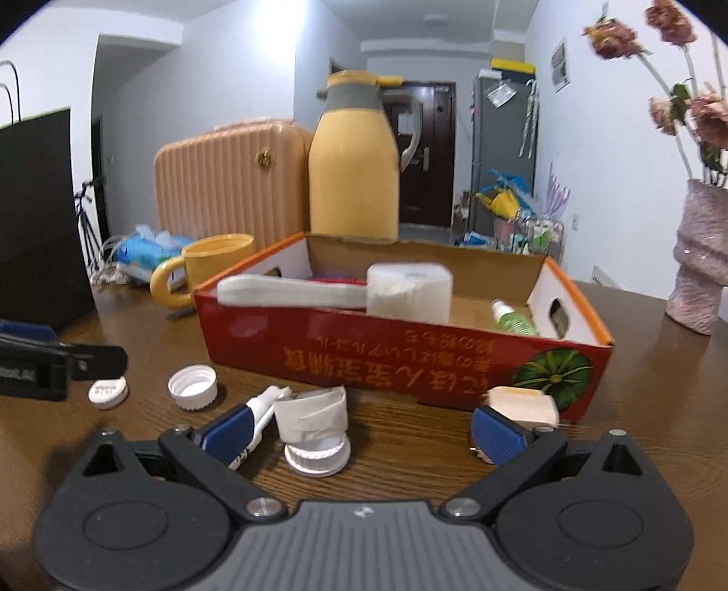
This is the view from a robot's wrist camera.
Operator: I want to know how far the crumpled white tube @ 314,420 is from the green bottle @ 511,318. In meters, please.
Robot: 0.222 meters
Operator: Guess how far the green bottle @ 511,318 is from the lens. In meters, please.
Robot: 0.310 meters
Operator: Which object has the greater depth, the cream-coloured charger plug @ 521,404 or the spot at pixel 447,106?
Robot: The spot at pixel 447,106
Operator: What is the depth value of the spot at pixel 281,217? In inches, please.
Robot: 19.2 inches
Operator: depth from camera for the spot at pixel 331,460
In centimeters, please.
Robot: 18.5 centimeters
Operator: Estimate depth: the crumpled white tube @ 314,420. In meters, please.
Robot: 0.182 meters
